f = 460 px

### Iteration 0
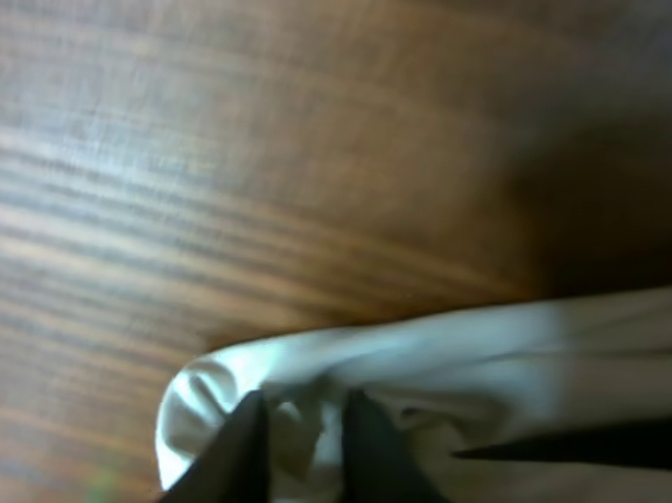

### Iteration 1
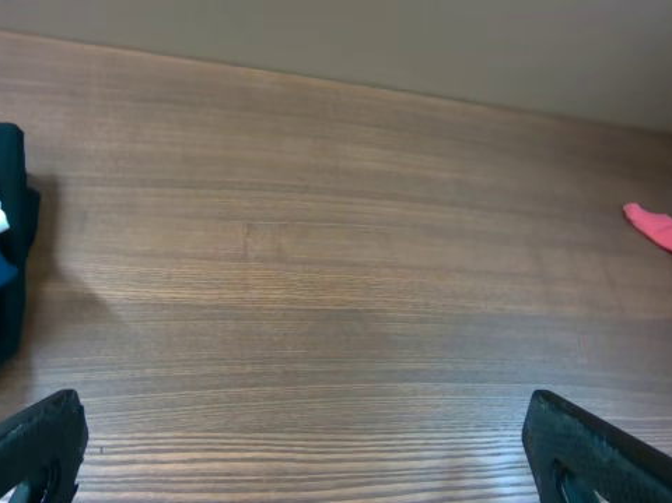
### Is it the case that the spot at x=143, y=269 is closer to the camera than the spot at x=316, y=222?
Yes

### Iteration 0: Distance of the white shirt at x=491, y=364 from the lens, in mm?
89 mm

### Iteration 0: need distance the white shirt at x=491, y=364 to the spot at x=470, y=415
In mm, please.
13 mm

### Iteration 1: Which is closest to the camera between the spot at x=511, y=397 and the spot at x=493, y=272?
The spot at x=511, y=397

